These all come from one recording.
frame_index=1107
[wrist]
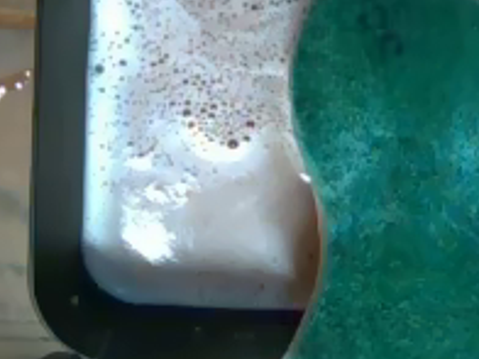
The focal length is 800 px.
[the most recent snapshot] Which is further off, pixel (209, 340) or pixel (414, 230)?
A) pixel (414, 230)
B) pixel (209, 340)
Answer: B) pixel (209, 340)
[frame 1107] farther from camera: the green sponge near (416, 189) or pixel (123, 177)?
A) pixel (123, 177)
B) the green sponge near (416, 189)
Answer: A) pixel (123, 177)
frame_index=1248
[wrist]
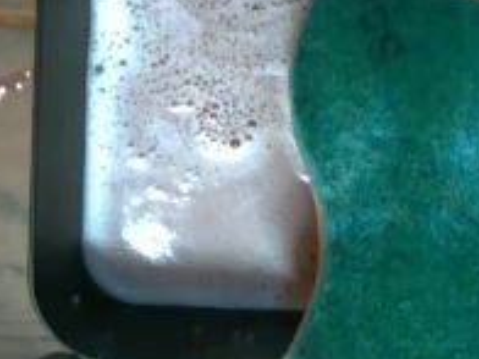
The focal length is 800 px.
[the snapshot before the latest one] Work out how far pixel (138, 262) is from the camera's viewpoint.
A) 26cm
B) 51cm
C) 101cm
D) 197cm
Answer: A) 26cm
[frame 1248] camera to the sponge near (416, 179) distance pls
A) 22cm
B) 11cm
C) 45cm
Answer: A) 22cm
